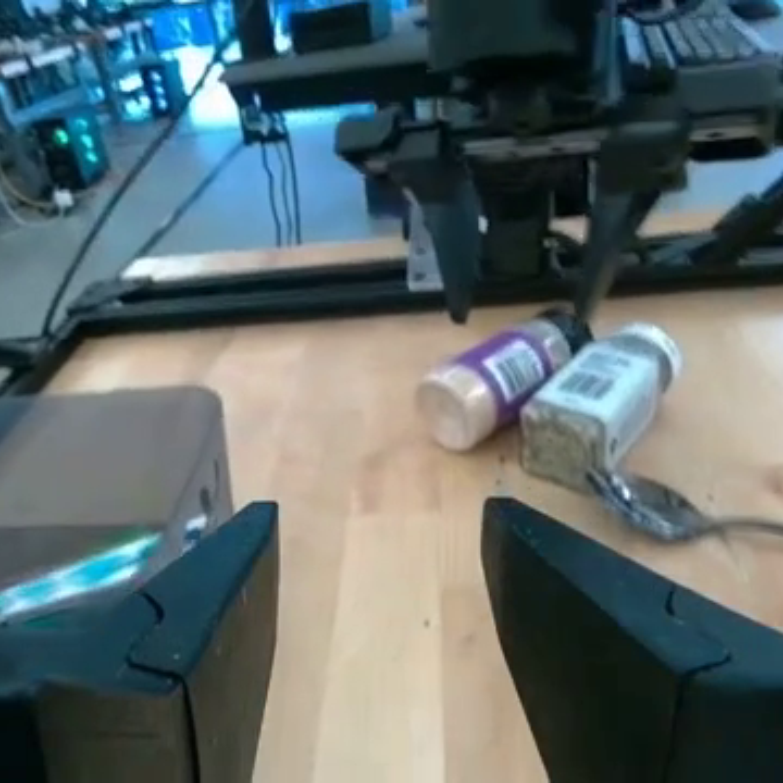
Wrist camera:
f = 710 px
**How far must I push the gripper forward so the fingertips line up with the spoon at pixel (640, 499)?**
The spoon at pixel (640, 499) lies ahead of the gripper tips, along the gripper axis, by 7.6 in.

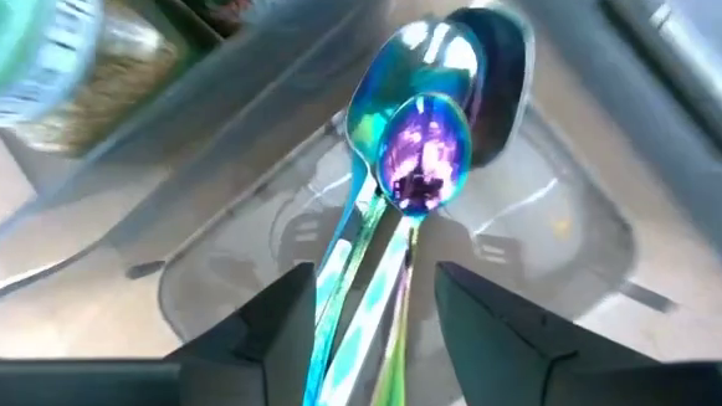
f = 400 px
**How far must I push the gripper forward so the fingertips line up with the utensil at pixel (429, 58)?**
The utensil at pixel (429, 58) lies ahead of the gripper tips, along the gripper axis, by 1.2 in.

